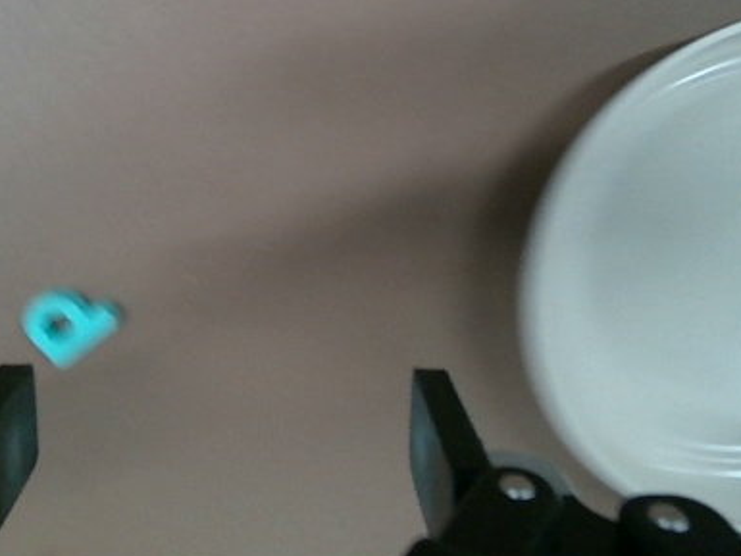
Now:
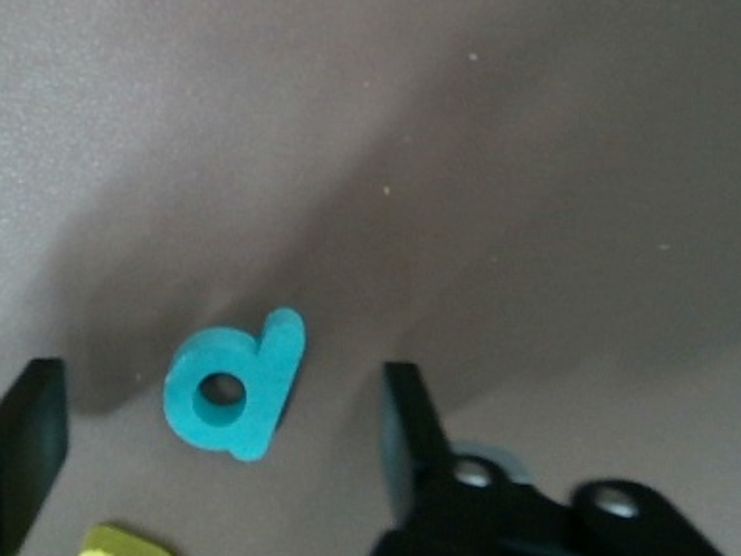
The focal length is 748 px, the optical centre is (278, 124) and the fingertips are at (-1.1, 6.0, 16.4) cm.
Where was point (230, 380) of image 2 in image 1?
[66, 321]
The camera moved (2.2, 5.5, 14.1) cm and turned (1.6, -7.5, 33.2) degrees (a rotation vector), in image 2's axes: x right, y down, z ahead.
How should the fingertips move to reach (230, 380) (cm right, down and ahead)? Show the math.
In image 1: (66, 321)
Lens distortion: small
Without the rotation = (66, 321) rotated by (-1.6, 7.5, -33.2) degrees = (307, 395)
Disparity in x = 307 − 230 = 77 px
Pixels from centre = 307 − 278 = 29 px
Depth = (focal length × move right − pixels from centre × move ahead) ÷ disparity = (748 × 2.2 − 29 × 14.1) ÷ 77 = (1645.6 − 408.9) ÷ 77 = 1236.7 ÷ 77 = 16.1 cm
Right of the camera = (x − centre x) × depth ÷ focal length = (230 − 278) × 16.1 ÷ 748 = -1.0 cm
Down from the camera = (y − centre y) × depth ÷ focal length = (380 − 124) × 16.1 ÷ 748 = 5.5 cm
From the fingertips = (right, down, depth) − fingertips = (-1.0, 5.5, 16.1) − (-1.1, 6.0, 16.4) = (0.1, -0.5, -0.3) cm
Between the fingers? yes
